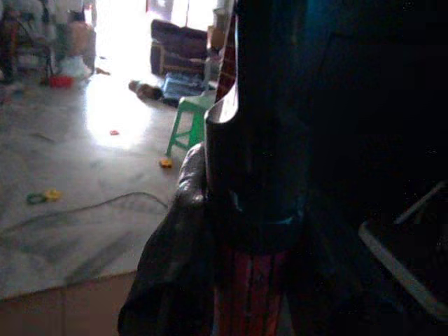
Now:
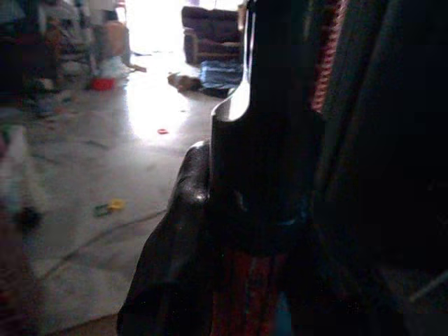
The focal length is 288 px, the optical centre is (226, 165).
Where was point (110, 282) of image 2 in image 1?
[32, 264]
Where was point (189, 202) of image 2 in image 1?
on the gripper
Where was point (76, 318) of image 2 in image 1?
out of view
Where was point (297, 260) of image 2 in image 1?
on the gripper
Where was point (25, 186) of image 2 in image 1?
out of view
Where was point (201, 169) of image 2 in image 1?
on the gripper
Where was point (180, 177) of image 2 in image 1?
on the gripper
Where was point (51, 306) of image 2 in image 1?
out of view
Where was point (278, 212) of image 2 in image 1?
on the gripper
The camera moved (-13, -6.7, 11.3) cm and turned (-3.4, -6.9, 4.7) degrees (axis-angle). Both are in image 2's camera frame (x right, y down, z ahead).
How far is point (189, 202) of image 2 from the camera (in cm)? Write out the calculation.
Match in image 1: it moves with the camera, so can't triangulate
Depth by eye ~ 6.7 cm
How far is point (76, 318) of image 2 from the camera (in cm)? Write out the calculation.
Match in image 1: out of view, so can't triangulate
Depth by eye ~ 88.6 cm
